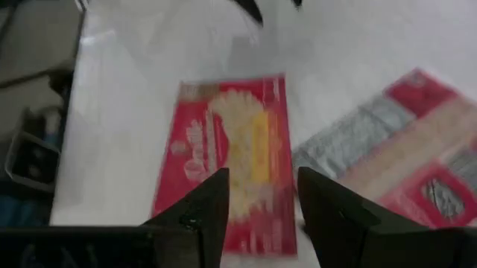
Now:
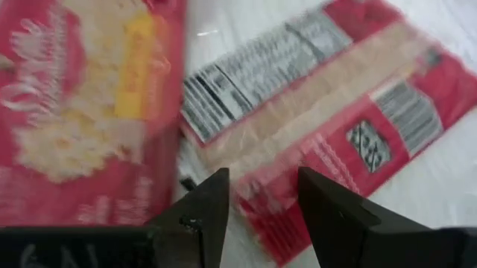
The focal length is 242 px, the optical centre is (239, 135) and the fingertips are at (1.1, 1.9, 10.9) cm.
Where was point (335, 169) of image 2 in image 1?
[416, 215]
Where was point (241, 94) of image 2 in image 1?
[334, 160]
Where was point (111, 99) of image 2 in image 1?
[248, 169]
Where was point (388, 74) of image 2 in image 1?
[451, 141]
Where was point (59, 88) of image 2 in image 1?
[215, 163]
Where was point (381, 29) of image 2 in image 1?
[440, 105]
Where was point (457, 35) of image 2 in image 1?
out of view
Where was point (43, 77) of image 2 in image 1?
[206, 156]
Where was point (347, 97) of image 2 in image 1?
[418, 160]
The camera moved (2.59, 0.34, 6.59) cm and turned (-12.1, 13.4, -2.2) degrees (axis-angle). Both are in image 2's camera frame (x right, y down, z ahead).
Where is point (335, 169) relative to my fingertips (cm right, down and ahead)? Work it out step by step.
Same point in image 1: (416, 215)
Lens distortion: small
Corrected for the turn = (416, 215) rotated by (12.1, -13.4, 2.2) degrees = (334, 160)
Disparity in y = 160 - 169 = -9 px, too small to triangulate
Estimated depth: about 11.4 cm
Right of the camera = (x - centre x) * depth / focal length = (335 - 239) * 11.4 / 242 = 4.5 cm
Down from the camera = (y - centre y) * depth / focal length = (169 - 135) * 11.4 / 242 = 1.6 cm
Offset = (right, down, depth) - fingertips = (4.5, 1.6, 11.4) - (1.1, 1.9, 10.9) = (3.4, -0.3, 0.5) cm
Between the fingers? maybe
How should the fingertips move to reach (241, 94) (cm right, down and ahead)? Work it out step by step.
Same point in image 1: (334, 160)
Lens distortion: small
Corrected for the turn = (334, 160) rotated by (12.1, -13.4, 2.2) degrees = (273, 111)
Disparity in x = 273 - 241 = 32 px
Pixels from centre = 273 - 239 = 34 px
Depth = (focal length * move right - pixels from centre * move ahead) / disparity = (242 * 2.59 - 34 * 6.59) / 32 = (626.78 - 224.06) / 32 = 402.72 / 32 = 12.6 cm
Right of the camera = (x - centre x) * depth / focal length = (241 - 239) * 12.6 / 242 = 0.1 cm
Down from the camera = (y - centre y) * depth / focal length = (94 - 135) * 12.6 / 242 = -2.1 cm
Offset = (right, down, depth) - fingertips = (0.1, -2.1, 12.6) - (1.1, 1.9, 10.9) = (-1.0, -4.0, 1.7) cm
Between the fingers? no
